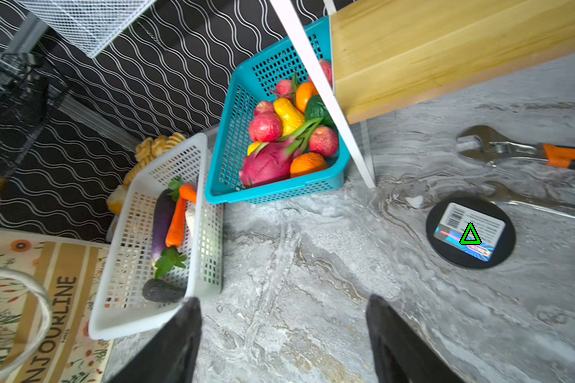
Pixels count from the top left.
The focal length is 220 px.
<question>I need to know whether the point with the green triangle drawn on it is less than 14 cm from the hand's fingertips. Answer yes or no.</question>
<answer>No</answer>
